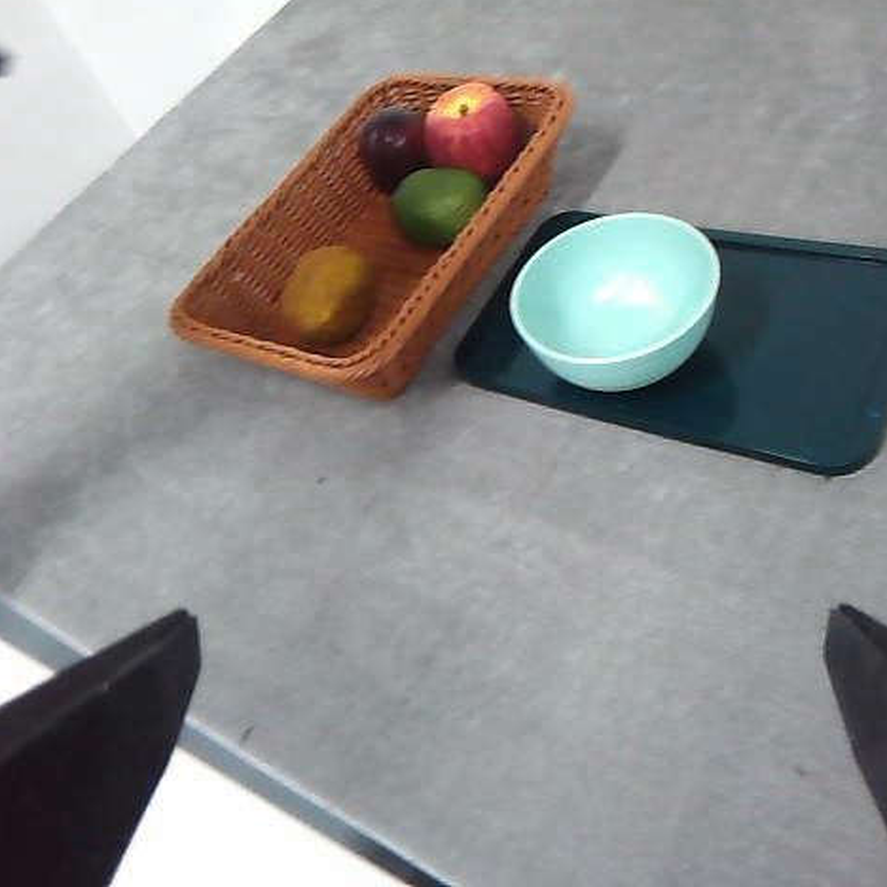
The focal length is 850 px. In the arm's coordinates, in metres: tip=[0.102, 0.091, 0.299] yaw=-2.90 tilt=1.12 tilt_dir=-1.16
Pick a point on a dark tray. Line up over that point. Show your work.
Dark tray: at (793, 376)
Going straight down, the gripper lands: below the picture
Gap right in the picture ≈ 0.078 m
Gap up in the picture ≈ 0.286 m
Picture right, in the arm's axes = (cos(yaw), sin(yaw)) = (cos(-2.90), sin(-2.90)) = (-0.971, -0.239)
Picture up, in the arm's axes = (-sin(yaw), cos(yaw)) = (0.239, -0.971)
Move = gap right × picture right + gap up × picture up = 0.078 × (-0.971, -0.239) + 0.286 × (0.239, -0.971) = (-0.007, -0.296) m
New position = tip + move = (0.102, 0.091) + (-0.007, -0.296) = (0.095, -0.205) m
Length of the move = √((-0.007)² + (-0.296)²) = 0.296 m
Lined up before the move (within 0.02 m)? 0.296 ≥ 0.02, so no
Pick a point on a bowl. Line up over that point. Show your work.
Bowl: at (613, 304)
Going straight down, the gripper lands: below the picture
Gap right in the picture ≈ -0.017 m
Gap up in the picture ≈ 0.360 m
Picture right, in the arm's axes = (cos(yaw), sin(yaw)) = (cos(-2.90), sin(-2.90)) = (-0.971, -0.239)
Picture up, in the arm's axes = (-sin(yaw), cos(yaw)) = (0.239, -0.971)
Move = gap right × picture right + gap up × picture up = -0.017 × (-0.971, -0.239) + 0.360 × (0.239, -0.971) = (0.103, -0.345) m
New position = tip + move = (0.102, 0.091) + (0.103, -0.345) = (0.205, -0.254) m
Length of the move = √(0.103² + (-0.345)²) = 0.360 m
Lined up before the move (within 0.02 m)? 0.360 ≥ 0.02, so no
